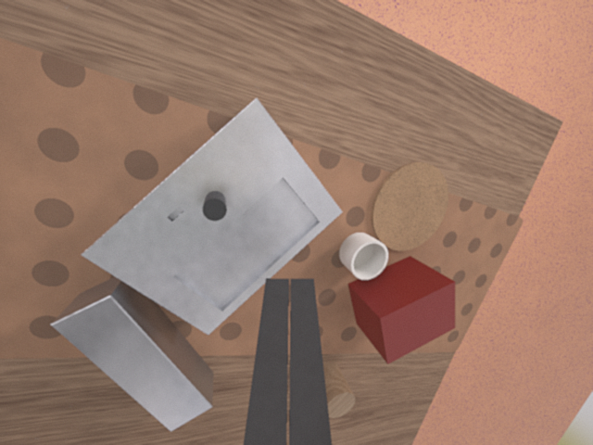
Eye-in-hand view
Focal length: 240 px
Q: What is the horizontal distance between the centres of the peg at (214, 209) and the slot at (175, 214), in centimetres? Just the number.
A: 3
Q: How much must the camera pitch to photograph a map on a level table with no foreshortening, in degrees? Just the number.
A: 25
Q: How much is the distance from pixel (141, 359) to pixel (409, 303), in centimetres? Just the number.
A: 22
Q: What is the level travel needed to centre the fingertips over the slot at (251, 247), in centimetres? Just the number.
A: 2
